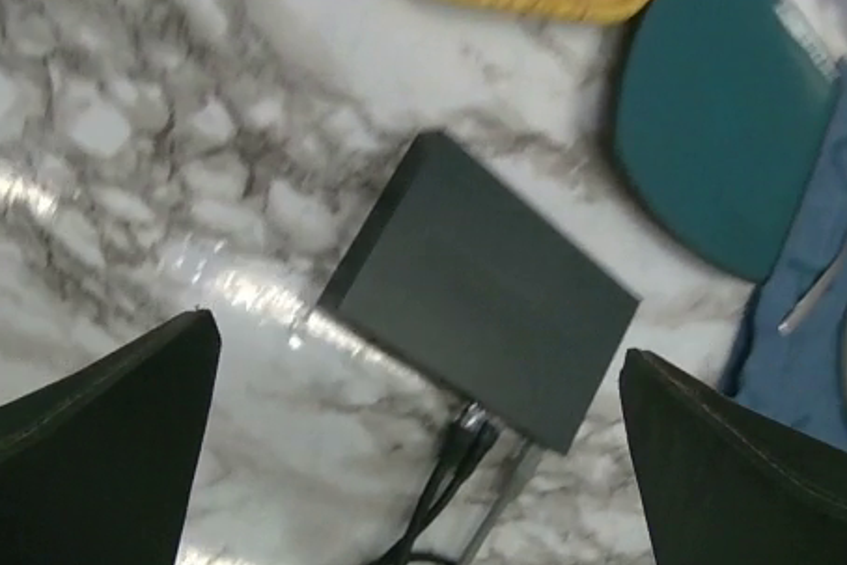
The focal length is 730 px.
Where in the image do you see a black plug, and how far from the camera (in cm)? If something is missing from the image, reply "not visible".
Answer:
(x=472, y=427), 36.6 cm
